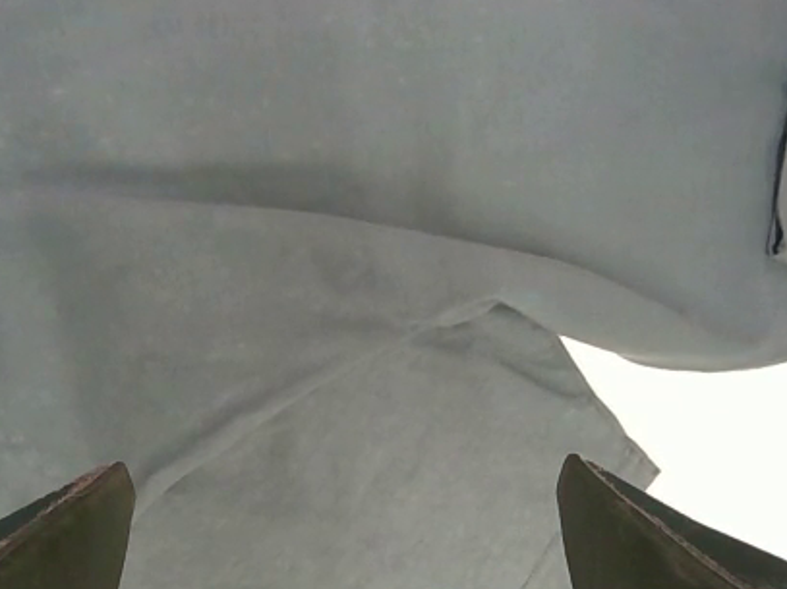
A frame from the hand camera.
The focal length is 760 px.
In this picture, the cloth at 242,209 is left of the gripper or right?
[A] right [B] left
-> [B] left
If I'm looking through this camera, how far away is the cloth at 242,209?
[A] 176mm [B] 280mm
-> [B] 280mm
